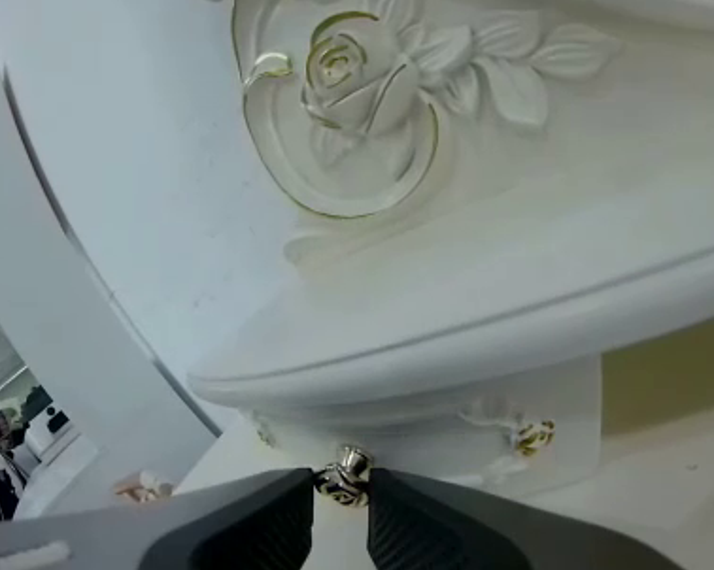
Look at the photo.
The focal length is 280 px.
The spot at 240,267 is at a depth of 37.0 cm.
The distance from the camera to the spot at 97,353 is 55.3 cm.
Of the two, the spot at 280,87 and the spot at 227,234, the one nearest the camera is the spot at 280,87.
